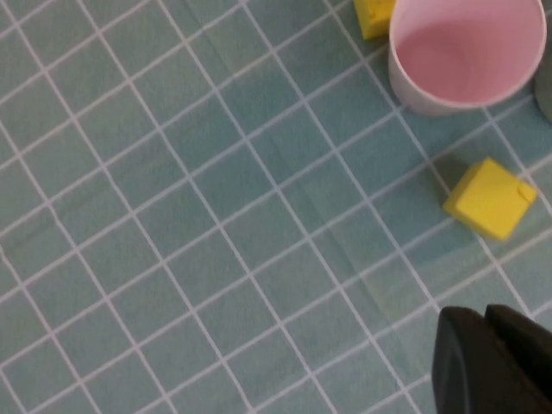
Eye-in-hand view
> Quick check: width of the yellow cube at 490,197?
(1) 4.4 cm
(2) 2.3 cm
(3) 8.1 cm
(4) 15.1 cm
(1) 4.4 cm
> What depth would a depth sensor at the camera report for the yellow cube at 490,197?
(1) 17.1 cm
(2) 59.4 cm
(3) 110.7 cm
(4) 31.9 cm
(4) 31.9 cm
